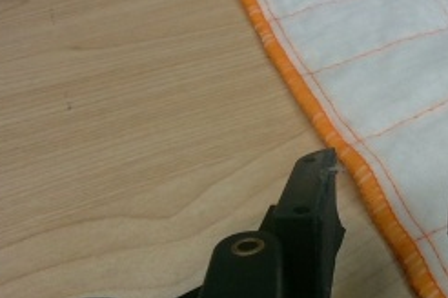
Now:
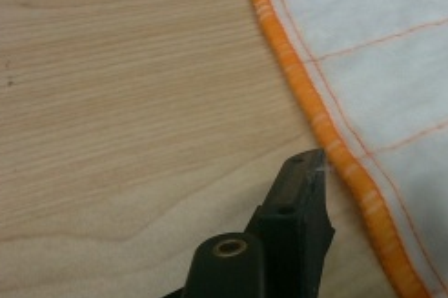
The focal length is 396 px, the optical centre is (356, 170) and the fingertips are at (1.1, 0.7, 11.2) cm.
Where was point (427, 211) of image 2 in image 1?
[408, 179]
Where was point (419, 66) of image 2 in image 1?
[397, 72]
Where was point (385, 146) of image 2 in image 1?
[372, 134]
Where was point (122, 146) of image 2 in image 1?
[162, 148]
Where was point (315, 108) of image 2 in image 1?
[314, 108]
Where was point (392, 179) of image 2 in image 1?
[379, 157]
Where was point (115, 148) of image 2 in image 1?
[156, 150]
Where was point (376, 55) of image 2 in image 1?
[361, 66]
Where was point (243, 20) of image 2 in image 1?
[251, 47]
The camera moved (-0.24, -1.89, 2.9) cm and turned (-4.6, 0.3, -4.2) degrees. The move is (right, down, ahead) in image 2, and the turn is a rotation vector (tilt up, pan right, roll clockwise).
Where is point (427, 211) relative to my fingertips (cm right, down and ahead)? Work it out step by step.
Same point in image 1: (408, 179)
Lens distortion: small
Corrected for the turn = (408, 179) rotated by (4.6, -0.3, 4.2) degrees = (406, 151)
Disparity in y = 151 − 211 = -60 px
Pixels from centre = 151 − 170 = -19 px
Depth = (focal length × move down − pixels from centre × move ahead) / disparity = (396 × (-1.89) − (-19) × 2.9) / (-60) = (-748.44 − (-55.1)) / (-60) = -693.34 / (-60) = 11.6 cm
Right of the camera = (x − centre x) × depth / focal length = (427 − 356) × 11.6 / 396 = 2.1 cm
Down from the camera = (y − centre y) × depth / focal length = (211 − 170) × 11.6 / 396 = 1.2 cm
From the fingertips = (right, down, depth) − fingertips = (2.1, 1.2, 11.6) − (1.1, 0.7, 11.2) = (1.0, 0.5, 0.4) cm
Between the fingers? yes
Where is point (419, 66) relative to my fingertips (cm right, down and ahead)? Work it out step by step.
Same point in image 1: (397, 72)
Lens distortion: small
Corrected for the turn = (397, 72) rotated by (4.6, -0.3, 4.2) degrees = (404, 41)
Disparity in y = 41 − 66 = -25 px
Pixels from centre = 41 − 170 = -129 px
Depth = (focal length × move down − pixels from centre × move ahead) / disparity = (396 × (-1.89) − (-129) × 2.9) / (-25) = (-748.44 − (-374.1)) / (-25) = -374.34 / (-25) = 15.0 cm
Right of the camera = (x − centre x) × depth / focal length = (419 − 356) × 15.0 / 396 = 2.4 cm
Down from the camera = (y − centre y) × depth / focal length = (66 − 170) × 15.0 / 396 = -3.9 cm
From the fingertips = (right, down, depth) − fingertips = (2.4, -3.9, 15.0) − (1.1, 0.7, 11.2) = (1.3, -4.6, 3.8) cm
Between the fingers? no
